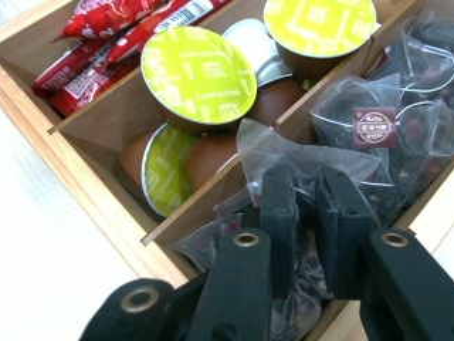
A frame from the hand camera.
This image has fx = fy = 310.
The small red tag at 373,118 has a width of 20 mm.
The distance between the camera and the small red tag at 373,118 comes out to 150 mm.
